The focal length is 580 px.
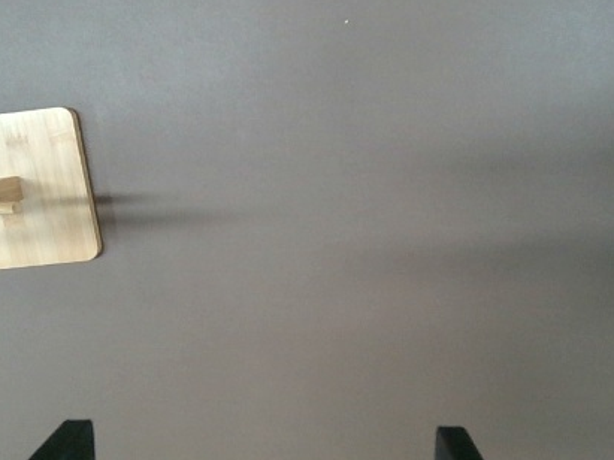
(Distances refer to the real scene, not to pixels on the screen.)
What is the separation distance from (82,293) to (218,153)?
217 millimetres

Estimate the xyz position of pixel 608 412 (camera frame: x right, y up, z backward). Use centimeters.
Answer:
(34.3, -20.8, -65.3)

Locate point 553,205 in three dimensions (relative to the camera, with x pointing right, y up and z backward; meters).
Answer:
(0.256, 0.026, -0.603)

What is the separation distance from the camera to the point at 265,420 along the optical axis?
66.0cm

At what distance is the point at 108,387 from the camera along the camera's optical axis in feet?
2.14

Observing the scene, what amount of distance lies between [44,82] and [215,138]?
0.596ft

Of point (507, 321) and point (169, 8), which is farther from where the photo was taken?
point (507, 321)

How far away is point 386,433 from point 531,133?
14.42 inches

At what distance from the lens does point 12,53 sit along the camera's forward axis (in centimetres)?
57.6

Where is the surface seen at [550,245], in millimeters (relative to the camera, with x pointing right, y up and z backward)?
(257, -17, -612)

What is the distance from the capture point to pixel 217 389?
65.3 cm

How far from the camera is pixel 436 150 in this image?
0.59m

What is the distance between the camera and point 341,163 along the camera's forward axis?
596mm

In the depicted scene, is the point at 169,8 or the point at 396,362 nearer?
the point at 169,8

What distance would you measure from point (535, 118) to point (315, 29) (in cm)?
23.7

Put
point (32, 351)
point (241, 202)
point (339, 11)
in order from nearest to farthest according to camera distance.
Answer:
1. point (339, 11)
2. point (241, 202)
3. point (32, 351)

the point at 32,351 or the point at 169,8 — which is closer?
the point at 169,8

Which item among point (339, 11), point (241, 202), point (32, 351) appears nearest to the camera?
point (339, 11)

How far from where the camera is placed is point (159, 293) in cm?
62.9

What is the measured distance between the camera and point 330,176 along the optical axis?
60.0cm

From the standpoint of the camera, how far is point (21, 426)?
665 mm

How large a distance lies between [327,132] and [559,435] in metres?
0.43

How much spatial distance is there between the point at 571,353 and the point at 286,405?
1.060 feet
